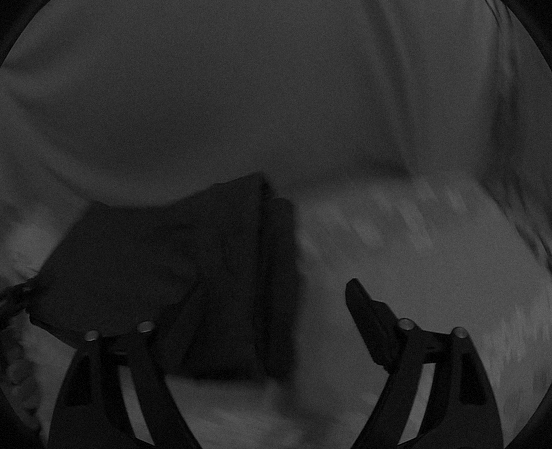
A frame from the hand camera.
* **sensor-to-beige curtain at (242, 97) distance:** 26 centimeters.
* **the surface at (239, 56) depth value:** 22 centimeters.
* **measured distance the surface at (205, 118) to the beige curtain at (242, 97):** 6 centimeters.
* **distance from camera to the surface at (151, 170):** 32 centimeters.
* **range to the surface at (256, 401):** 17 centimeters.
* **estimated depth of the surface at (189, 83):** 23 centimeters.
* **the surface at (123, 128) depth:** 26 centimeters.
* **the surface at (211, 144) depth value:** 30 centimeters.
